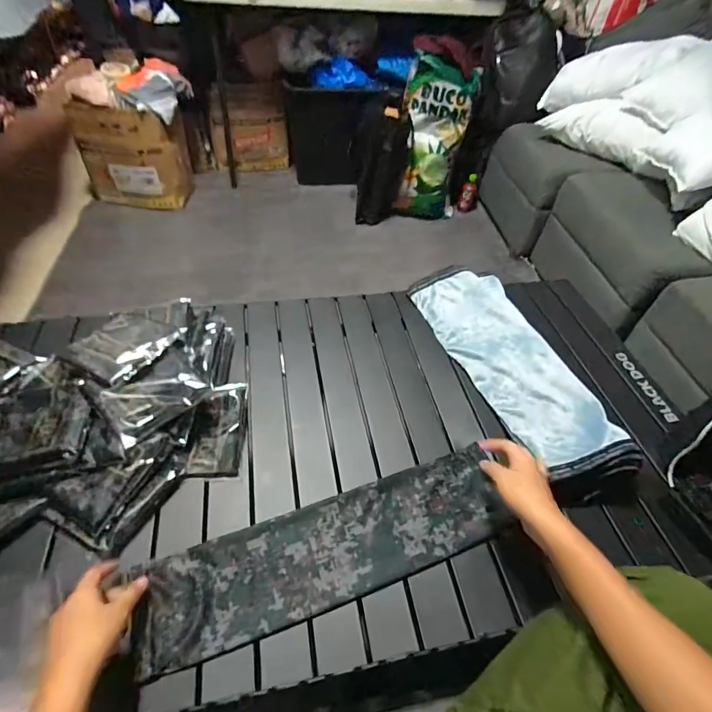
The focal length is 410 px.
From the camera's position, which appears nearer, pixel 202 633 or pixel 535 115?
pixel 202 633

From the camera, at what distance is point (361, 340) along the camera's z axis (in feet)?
2.468

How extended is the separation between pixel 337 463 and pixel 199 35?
1850mm

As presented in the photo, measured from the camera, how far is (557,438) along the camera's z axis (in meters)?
0.593

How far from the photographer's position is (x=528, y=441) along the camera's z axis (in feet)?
1.955

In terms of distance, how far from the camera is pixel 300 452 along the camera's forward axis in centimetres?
59.7

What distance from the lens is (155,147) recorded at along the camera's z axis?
1.617 meters

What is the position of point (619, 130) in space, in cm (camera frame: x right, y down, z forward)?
(91.8, -78.6, 143.4)

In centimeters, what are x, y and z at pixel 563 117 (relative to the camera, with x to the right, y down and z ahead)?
(74.8, -85.9, 148.0)

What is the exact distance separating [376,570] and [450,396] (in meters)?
0.301

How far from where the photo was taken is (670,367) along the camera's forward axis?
107.1cm

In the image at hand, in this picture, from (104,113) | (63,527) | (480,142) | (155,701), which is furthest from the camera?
(480,142)

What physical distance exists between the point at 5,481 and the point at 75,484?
81 mm

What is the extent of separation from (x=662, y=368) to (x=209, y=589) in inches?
47.04

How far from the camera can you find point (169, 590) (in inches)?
18.14

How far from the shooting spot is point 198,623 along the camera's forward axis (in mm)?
446

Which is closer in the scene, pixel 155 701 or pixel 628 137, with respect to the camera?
pixel 155 701

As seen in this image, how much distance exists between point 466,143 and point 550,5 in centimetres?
58.0

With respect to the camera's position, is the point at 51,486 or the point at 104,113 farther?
the point at 104,113

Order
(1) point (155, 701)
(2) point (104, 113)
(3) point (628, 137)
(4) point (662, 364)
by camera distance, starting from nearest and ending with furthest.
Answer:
(1) point (155, 701) < (4) point (662, 364) < (3) point (628, 137) < (2) point (104, 113)

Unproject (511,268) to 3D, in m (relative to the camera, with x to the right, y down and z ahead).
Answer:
(0.644, -0.360, 1.698)

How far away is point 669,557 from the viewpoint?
542mm

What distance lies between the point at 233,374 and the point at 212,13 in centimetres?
163.3
